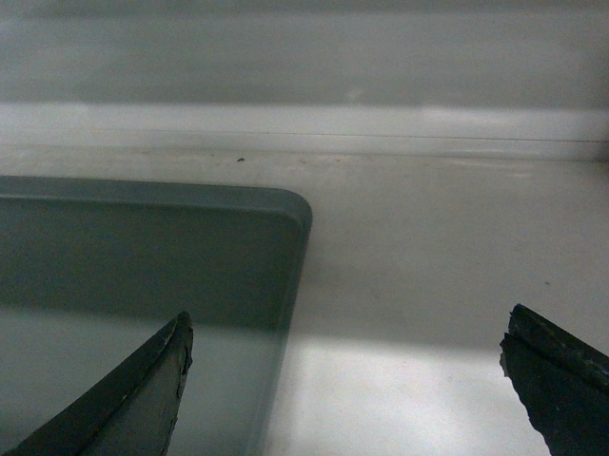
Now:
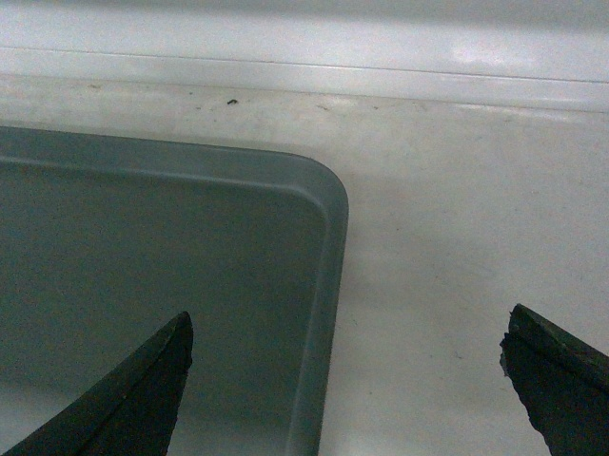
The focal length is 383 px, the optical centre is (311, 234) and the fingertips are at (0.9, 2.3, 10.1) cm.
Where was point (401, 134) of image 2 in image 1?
[353, 176]
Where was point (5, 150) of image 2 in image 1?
[88, 193]
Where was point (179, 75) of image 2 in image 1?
[205, 143]
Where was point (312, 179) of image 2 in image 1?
[291, 203]
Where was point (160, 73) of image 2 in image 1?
[192, 143]
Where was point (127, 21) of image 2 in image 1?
[170, 110]
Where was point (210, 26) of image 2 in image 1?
[229, 112]
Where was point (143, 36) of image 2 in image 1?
[180, 119]
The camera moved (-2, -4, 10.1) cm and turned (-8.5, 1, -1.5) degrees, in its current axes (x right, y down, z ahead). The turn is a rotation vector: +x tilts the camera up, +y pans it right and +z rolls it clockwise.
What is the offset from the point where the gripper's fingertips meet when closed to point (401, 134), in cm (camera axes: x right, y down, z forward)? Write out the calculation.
Same point in image 1: (353, 176)
Lens distortion: small
With the camera's turn undone = (353, 176) rotated by (8.5, -1, 1.5) degrees = (350, 117)
Parallax in x = 350 - 401 = -51 px
Pixels from centre = 350 - 311 = 39 px
Depth = (focal length × move right - pixels from centre × move ahead) / parallax = (383 × (-2) - 39 × 10.1) / (-51) = (-766 - 393.9) / (-51) = -1159.9 / (-51) = 22.7 cm
Right of the camera = (x - centre x) × depth / focal length = (401 - 311) × 22.7 / 383 = 5.3 cm
Down from the camera = (y - centre y) × depth / focal length = (134 - 234) × 22.7 / 383 = -5.9 cm
From the fingertips = (right, down, depth) - fingertips = (5.3, -5.9, 22.7) - (0.9, 2.3, 10.1) = (4.4, -8.2, 12.6) cm
Would the fingertips close on that exact spot? no
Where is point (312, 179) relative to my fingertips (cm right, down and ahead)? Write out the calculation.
Same point in image 1: (291, 203)
Lens distortion: small
With the camera's turn undone = (291, 203) rotated by (8.5, -1, 1.5) degrees = (285, 144)
Parallax in y = 144 - 179 = -35 px
Pixels from centre = 144 - 234 = -90 px
Depth = (focal length × move down - pixels from centre × move ahead) / parallax = (383 × (-4) - (-90) × 10.1) / (-35) = (-1532 - (-909)) / (-35) = -623 / (-35) = 17.8 cm
Right of the camera = (x - centre x) × depth / focal length = (312 - 311) × 17.8 / 383 = 0.0 cm
Down from the camera = (y - centre y) × depth / focal length = (179 - 234) × 17.8 / 383 = -2.6 cm
From the fingertips = (right, down, depth) - fingertips = (0.0, -2.6, 17.8) - (0.9, 2.3, 10.1) = (-0.9, -4.9, 7.7) cm
Would the fingertips close on that exact spot? no
